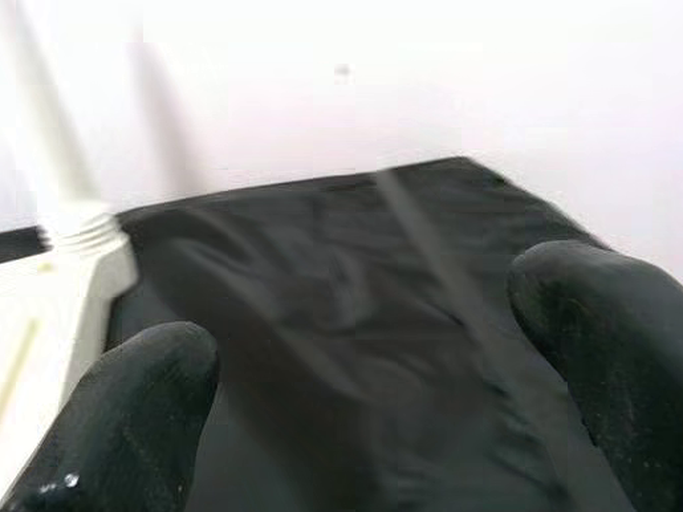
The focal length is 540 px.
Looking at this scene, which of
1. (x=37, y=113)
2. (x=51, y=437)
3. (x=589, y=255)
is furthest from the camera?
(x=37, y=113)

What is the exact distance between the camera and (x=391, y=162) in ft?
1.78

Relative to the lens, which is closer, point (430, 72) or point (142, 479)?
point (142, 479)

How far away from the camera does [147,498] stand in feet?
0.22

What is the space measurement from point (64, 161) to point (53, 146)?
12 mm

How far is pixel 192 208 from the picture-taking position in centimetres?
50.2

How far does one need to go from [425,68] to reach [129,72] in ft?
0.91

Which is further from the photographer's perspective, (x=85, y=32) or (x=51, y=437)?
(x=85, y=32)

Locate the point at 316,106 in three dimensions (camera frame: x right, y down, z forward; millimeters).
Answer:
(-24, -144, 522)

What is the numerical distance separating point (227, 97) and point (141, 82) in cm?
8.1

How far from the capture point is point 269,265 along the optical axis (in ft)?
1.32

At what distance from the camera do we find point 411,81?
1.714 ft

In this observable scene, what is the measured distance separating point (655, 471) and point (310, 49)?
19.44 inches

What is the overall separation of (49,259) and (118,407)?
357 millimetres

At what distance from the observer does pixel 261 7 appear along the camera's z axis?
48.7 cm

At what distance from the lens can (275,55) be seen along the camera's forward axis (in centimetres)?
50.5

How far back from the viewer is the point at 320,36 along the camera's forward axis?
1.643 ft

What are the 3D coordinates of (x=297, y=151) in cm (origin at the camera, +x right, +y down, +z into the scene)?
(-4.3, -10.2, 53.2)

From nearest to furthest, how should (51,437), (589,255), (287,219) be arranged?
(51,437)
(589,255)
(287,219)

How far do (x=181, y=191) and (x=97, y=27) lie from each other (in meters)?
0.16

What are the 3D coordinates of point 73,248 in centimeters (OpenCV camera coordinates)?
(-18.5, -0.5, 36.2)

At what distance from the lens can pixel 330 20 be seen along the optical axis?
1.624ft
